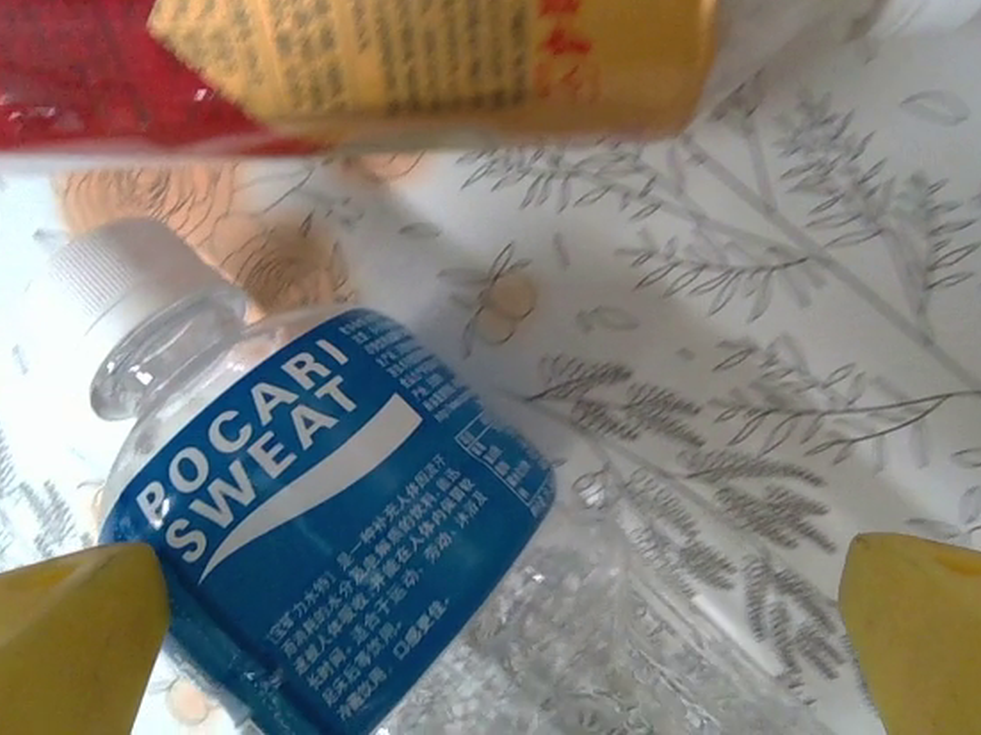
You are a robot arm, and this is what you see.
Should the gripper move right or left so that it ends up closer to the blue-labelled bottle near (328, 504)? left
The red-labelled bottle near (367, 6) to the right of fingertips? No
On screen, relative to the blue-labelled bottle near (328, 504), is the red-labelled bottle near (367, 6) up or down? up
